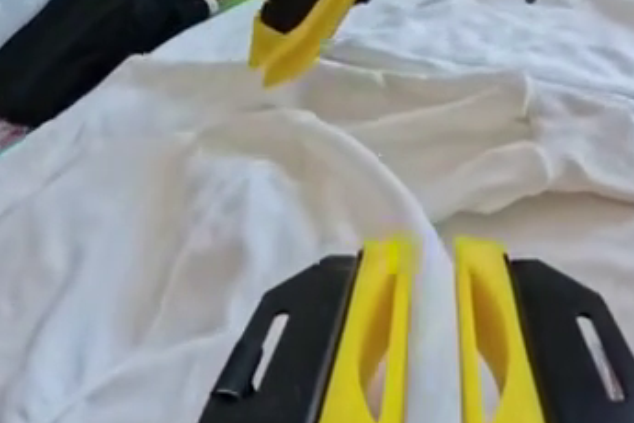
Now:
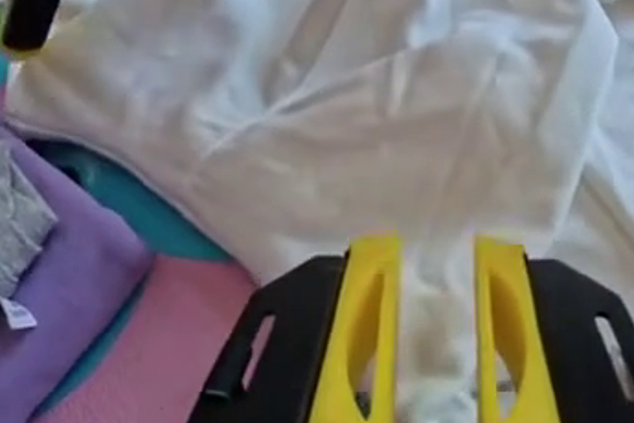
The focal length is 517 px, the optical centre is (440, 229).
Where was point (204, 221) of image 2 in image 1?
out of view
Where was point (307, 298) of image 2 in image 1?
on the gripper
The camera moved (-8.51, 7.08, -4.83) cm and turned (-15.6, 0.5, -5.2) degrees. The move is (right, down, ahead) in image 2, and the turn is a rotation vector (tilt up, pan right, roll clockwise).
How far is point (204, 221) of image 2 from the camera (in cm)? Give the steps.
Same point in image 1: out of view, so can't triangulate
Depth by eye: about 24.6 cm
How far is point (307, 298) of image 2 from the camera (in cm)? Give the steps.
Same point in image 1: it moves with the camera, so can't triangulate
Depth by eye: about 9.8 cm
